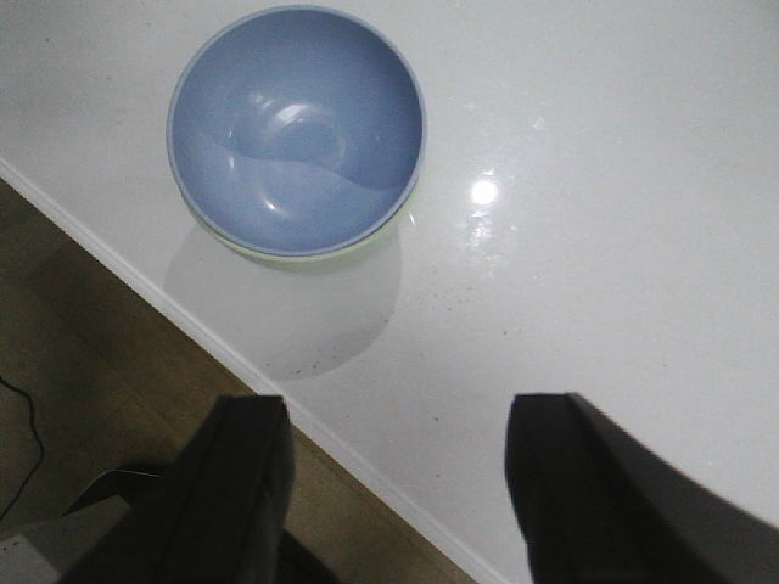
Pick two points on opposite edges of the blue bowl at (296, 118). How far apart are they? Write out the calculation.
Physical span ≈ 13.5 cm
Edges: (171, 164), (421, 101)
Span in pixels = √((421 - 171)² + (164 - 101)²) = 258 px
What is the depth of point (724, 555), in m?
0.068
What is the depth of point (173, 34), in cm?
44.1
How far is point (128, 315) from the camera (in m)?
1.100
